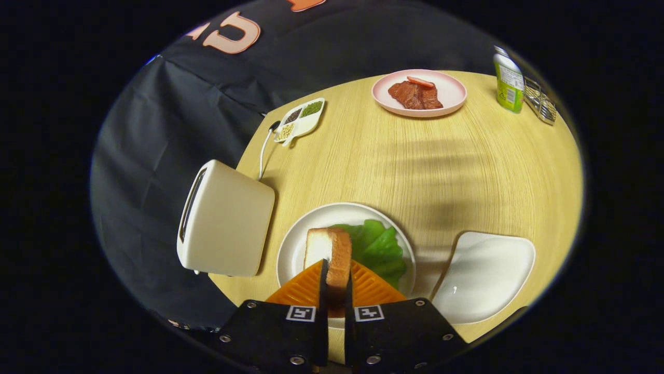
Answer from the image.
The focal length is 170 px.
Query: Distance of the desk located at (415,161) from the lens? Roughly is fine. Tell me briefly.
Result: About 9 inches.
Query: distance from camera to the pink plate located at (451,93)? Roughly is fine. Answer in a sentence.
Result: The depth is 9 inches.
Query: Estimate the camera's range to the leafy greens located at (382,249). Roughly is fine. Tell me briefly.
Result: Close to 7 inches.
